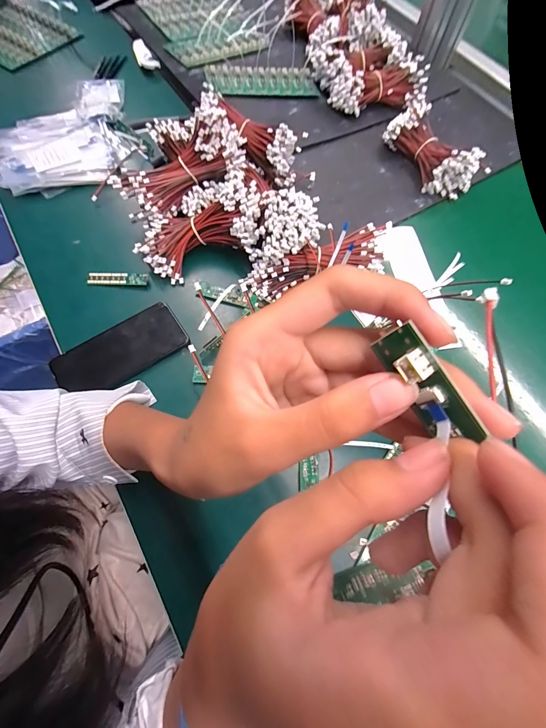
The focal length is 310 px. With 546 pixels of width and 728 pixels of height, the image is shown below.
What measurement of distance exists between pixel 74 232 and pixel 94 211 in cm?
4.4

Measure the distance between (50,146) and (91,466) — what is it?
49.5cm

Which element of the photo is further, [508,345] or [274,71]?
[274,71]

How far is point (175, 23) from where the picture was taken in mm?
582

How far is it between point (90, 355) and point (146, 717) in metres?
0.327

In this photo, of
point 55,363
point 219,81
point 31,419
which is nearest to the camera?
point 31,419

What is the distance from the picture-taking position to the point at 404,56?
20.64 inches

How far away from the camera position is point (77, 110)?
51.0 centimetres

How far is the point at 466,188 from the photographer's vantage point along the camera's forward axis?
497 mm

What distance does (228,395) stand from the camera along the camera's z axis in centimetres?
11.7

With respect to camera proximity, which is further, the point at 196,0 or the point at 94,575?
the point at 196,0

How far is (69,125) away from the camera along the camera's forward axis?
19.36 inches

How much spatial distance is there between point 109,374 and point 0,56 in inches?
26.26

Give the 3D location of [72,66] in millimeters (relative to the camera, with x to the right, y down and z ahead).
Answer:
(-373, -555, 575)

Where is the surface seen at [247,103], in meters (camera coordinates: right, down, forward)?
(-0.044, -0.441, 0.521)

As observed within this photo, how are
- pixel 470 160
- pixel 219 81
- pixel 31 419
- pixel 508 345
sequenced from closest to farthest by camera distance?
pixel 31 419
pixel 508 345
pixel 470 160
pixel 219 81

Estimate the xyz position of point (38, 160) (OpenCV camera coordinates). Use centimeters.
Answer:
(-34.2, -29.7, 45.0)

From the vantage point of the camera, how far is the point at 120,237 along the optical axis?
43.5 cm

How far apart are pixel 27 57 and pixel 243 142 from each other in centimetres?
49.1

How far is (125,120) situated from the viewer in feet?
1.657

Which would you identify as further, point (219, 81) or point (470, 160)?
point (219, 81)

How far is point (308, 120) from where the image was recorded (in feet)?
1.714

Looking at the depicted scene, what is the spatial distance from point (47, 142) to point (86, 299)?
0.276 m
